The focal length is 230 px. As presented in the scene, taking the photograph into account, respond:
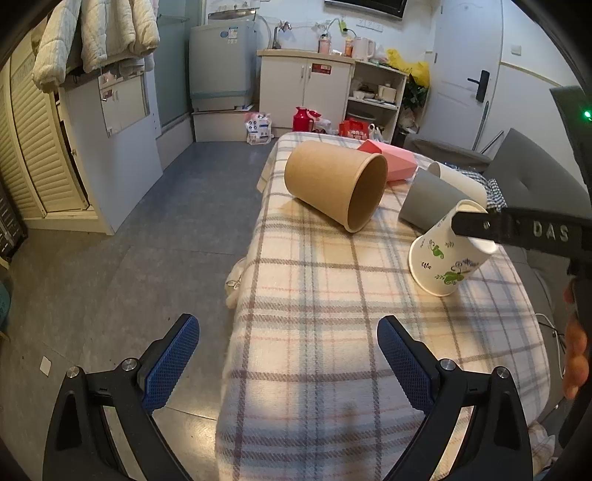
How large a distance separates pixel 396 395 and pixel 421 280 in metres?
0.115

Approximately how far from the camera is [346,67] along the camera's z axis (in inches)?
51.15

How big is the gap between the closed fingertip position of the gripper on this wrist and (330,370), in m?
0.060

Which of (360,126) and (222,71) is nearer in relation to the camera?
(222,71)

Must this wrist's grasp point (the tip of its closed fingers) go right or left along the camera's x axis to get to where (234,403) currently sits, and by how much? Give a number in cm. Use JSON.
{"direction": "left", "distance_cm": 3.6}

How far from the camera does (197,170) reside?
1383 millimetres

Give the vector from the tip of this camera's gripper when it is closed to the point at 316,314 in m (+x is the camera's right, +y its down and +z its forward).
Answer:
(0.023, 0.014, 0.045)

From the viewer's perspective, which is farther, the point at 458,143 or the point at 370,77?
the point at 370,77

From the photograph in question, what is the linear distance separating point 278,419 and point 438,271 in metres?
0.180

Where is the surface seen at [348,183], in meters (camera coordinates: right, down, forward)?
(0.054, -0.061, 0.188)

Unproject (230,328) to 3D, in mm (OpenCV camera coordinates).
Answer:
(-187, 247, 700)

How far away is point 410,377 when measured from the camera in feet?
0.232

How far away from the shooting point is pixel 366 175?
0.247 meters

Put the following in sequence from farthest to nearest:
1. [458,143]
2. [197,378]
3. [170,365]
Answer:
[458,143], [197,378], [170,365]

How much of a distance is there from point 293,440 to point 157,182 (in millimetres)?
1550

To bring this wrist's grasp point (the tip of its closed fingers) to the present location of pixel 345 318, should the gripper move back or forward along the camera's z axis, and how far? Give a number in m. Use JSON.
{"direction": "forward", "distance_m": 0.044}

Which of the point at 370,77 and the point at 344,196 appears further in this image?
the point at 370,77

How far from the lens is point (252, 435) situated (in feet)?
0.363

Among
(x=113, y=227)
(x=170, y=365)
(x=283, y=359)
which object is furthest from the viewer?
(x=113, y=227)

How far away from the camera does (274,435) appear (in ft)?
0.366

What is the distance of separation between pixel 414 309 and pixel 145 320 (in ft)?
2.653

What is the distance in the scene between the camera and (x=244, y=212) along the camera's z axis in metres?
1.093

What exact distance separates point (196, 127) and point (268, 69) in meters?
0.795

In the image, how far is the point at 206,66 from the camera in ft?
4.067

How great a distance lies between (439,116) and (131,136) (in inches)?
89.87

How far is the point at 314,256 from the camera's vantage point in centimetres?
21.7

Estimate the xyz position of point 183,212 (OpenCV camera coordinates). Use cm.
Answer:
(-53.4, -20.6, 106.9)
